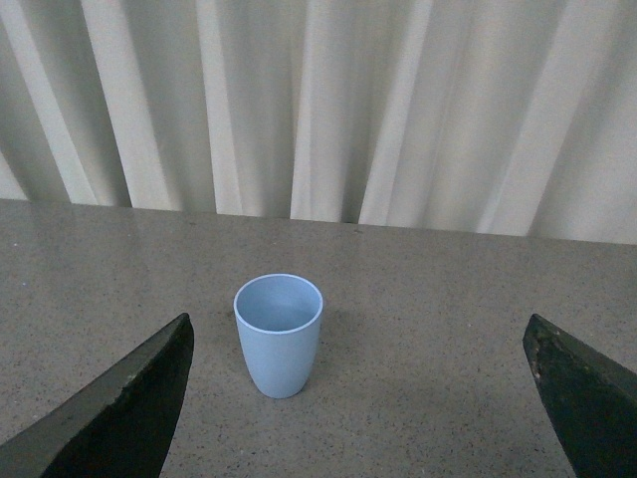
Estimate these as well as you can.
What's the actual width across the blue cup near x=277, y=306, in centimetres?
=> Around 6.8 centimetres, I'd say.
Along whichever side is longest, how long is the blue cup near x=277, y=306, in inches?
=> Looks like 4.6 inches.
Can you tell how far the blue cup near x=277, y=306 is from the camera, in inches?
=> About 15.8 inches.
